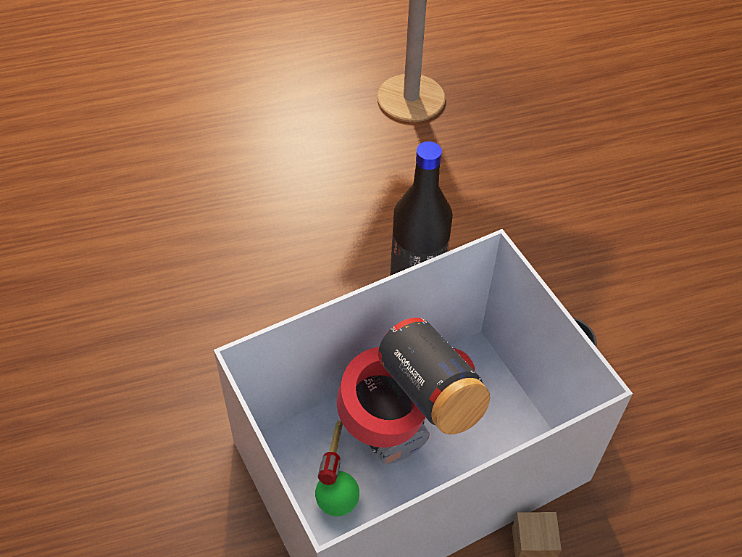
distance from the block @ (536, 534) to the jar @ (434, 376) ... 25 cm
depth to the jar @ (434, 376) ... 101 cm
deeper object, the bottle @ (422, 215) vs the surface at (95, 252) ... the surface at (95, 252)
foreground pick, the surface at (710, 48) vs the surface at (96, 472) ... the surface at (96, 472)
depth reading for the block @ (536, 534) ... 110 cm
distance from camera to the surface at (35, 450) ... 120 cm
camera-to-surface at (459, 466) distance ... 119 cm
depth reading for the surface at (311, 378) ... 118 cm
